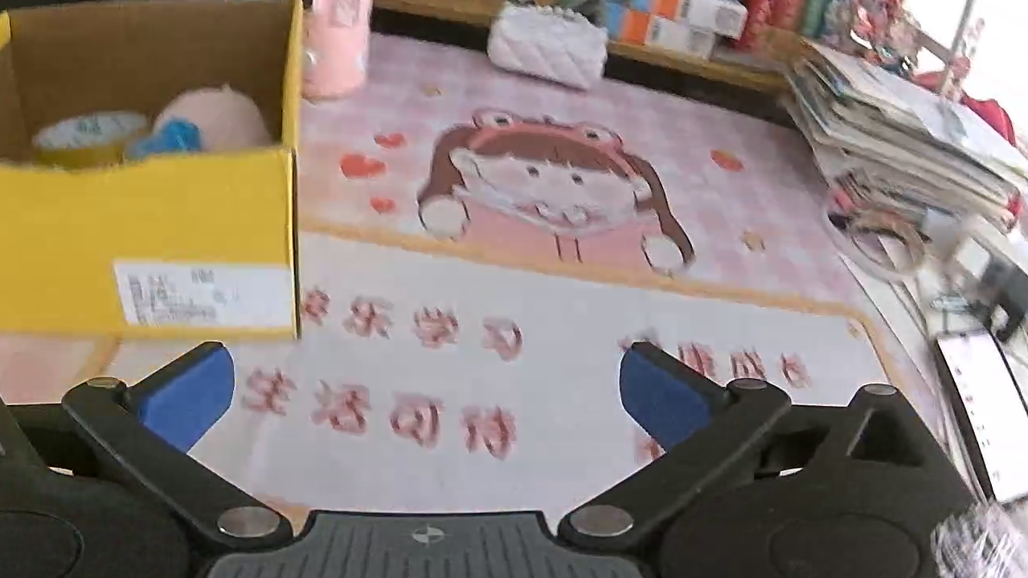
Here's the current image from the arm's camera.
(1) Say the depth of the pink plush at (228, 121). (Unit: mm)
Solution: The depth is 344 mm.
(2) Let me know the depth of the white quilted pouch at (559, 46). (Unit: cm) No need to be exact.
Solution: Looks like 59 cm.
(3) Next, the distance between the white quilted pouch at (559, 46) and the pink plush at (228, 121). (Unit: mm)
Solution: ~375 mm
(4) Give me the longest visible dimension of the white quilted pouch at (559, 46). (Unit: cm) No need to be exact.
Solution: About 12 cm, I think.
